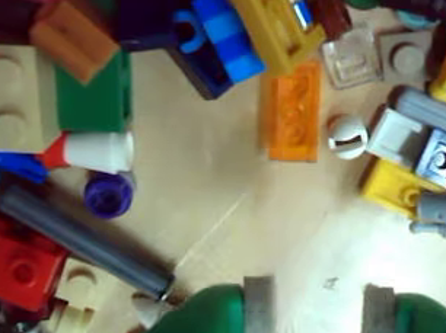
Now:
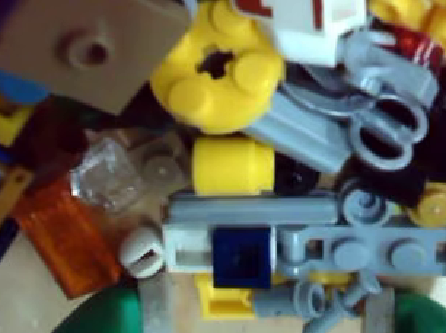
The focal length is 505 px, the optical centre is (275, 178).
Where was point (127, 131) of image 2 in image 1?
[388, 19]
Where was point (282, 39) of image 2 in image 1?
out of view
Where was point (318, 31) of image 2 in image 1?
out of view
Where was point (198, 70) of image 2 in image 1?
out of view
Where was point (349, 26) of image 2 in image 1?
out of view
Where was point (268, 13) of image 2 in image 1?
out of view
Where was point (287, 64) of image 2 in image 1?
out of view
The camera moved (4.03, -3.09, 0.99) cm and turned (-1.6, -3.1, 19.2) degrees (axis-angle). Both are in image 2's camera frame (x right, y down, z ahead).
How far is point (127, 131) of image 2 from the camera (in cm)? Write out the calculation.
Same point in image 1: (388, 19)
Lens distortion: small
Corrected for the turn = (388, 19) rotated by (1.6, 3.1, -19.2) degrees = (355, -32)
Shift in x = 355 - 127 = 228 px
Pixels from centre = 355 - 275 = 80 px
Depth = (focal length * move right - pixels from centre * move ahead) / shift = (505 * 4.03 - 80 * 0.99) / 228 = (2035.15 - 79.2) / 228 = 1955.95 / 228 = 8.6 cm
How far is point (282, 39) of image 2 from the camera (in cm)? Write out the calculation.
Same point in image 1: out of view, so can't triangulate
Depth ~ 6.7 cm
